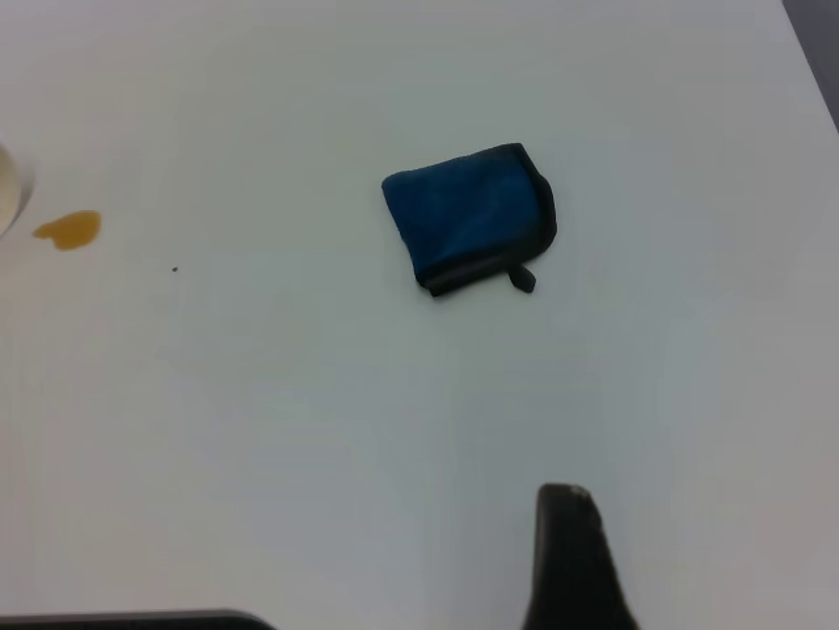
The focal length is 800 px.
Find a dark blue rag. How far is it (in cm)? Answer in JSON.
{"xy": [473, 215], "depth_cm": 57.2}
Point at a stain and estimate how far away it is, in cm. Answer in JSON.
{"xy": [74, 230], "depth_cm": 60.5}
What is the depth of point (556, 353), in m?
0.529
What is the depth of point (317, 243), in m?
0.588
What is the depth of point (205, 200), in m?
0.615
